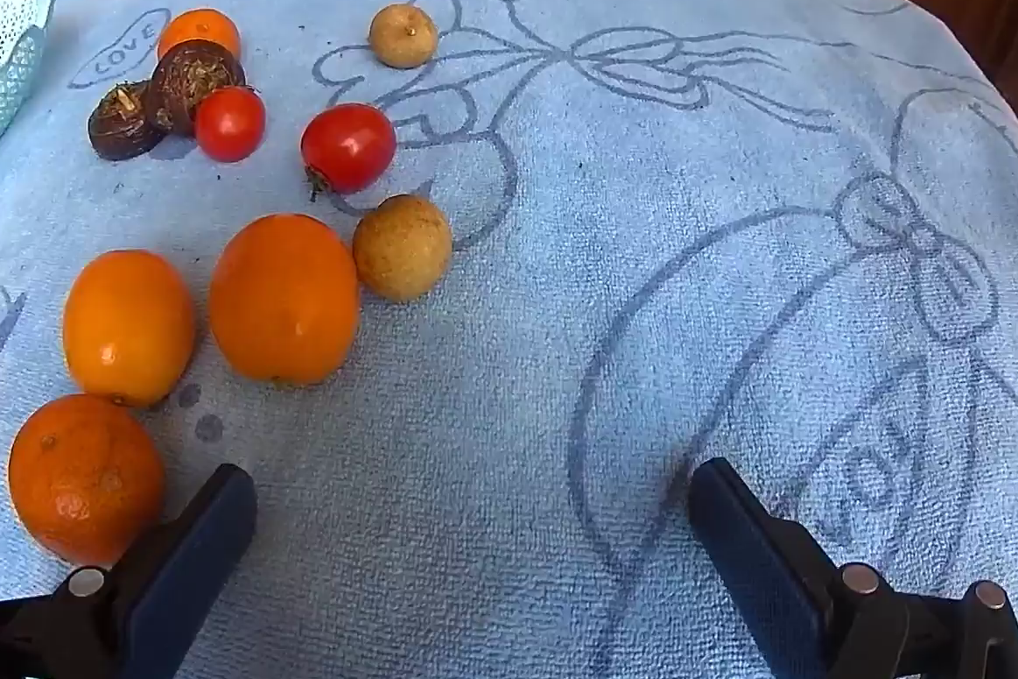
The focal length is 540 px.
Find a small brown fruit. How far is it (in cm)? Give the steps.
Position in the image: (400, 243)
Endpoints: (374, 210), (431, 288)
Size in the image = √((431 − 374)² + (288 − 210)²) = 97 px
True size ≈ 2.4 cm
Depth = focal length × true size ÷ size in the image = 540 × 2.4 ÷ 97 = 13.4 cm
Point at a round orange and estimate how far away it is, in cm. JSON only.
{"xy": [284, 293], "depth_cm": 11.1}
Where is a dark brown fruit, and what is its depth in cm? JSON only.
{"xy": [192, 68], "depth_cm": 16.5}
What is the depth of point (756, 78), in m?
0.194
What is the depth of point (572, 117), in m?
0.179
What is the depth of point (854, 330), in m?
0.128
